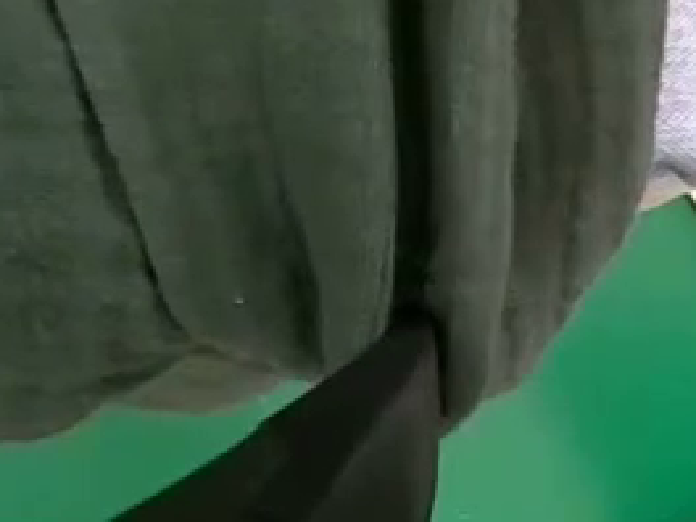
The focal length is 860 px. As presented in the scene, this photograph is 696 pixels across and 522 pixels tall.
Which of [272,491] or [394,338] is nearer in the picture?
[272,491]

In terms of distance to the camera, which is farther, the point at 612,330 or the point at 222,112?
the point at 612,330

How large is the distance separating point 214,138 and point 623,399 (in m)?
0.184

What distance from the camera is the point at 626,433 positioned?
26.7 cm

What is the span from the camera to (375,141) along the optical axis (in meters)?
0.109

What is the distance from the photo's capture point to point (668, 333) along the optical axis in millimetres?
254

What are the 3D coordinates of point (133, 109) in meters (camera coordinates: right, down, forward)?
(-0.028, -0.021, 0.124)

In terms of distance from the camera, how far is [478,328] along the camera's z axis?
11.3 centimetres

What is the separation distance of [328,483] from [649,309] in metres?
0.203

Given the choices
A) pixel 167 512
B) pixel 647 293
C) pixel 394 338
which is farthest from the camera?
pixel 647 293

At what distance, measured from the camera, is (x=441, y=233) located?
11.1cm

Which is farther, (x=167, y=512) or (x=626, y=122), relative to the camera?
(x=626, y=122)

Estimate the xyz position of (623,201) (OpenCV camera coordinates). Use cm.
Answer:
(3.9, -0.8, 11.6)

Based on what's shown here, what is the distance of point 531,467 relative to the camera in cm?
26.1

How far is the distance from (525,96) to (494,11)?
0.048ft

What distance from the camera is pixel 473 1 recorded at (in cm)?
10.1

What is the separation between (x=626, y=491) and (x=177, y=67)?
0.728ft

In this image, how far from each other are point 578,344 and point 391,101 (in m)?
0.157

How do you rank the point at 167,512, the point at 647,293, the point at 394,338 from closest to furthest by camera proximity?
the point at 167,512, the point at 394,338, the point at 647,293

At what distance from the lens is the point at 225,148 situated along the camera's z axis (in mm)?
122

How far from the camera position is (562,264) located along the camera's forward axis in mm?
121

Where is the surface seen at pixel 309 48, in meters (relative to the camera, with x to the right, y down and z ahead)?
(-0.004, -0.026, 0.108)
